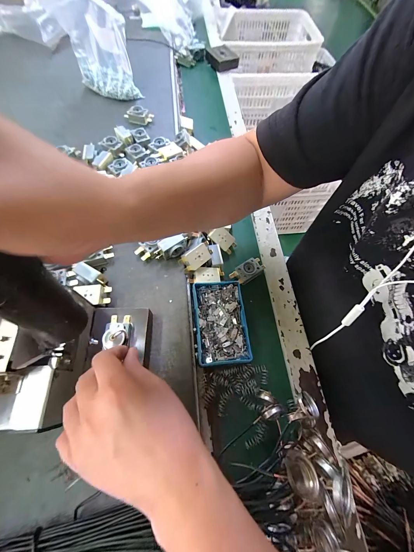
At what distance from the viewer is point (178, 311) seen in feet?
1.041

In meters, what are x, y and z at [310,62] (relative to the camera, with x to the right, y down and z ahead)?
(0.515, -1.061, 1.152)

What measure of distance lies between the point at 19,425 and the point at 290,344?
1.014 feet

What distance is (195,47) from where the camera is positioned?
0.652m

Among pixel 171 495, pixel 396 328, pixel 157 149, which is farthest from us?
pixel 157 149

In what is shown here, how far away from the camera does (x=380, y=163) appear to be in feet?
0.684

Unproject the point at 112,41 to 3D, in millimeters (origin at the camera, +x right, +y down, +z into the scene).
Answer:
(-186, -461, 455)

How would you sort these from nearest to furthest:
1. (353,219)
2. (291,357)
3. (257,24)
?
(353,219)
(291,357)
(257,24)

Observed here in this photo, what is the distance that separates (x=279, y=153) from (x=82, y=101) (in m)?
0.496

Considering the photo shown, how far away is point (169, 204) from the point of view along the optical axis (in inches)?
6.65

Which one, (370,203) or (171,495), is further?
(370,203)

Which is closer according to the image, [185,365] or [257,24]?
[185,365]

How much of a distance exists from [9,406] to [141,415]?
12.2 centimetres

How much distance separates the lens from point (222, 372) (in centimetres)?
30.7

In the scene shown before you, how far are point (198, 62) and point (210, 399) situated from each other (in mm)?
844

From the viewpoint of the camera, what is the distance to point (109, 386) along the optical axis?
0.176m

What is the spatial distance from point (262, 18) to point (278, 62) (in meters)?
0.350

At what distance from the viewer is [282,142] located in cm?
23.5

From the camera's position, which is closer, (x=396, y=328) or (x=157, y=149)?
(x=396, y=328)

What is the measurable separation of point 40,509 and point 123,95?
2.197 feet

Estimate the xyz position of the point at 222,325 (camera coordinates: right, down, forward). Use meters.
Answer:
(0.022, 0.072, 0.334)

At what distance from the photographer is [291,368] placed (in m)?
0.319

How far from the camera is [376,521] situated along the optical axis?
46.8 centimetres
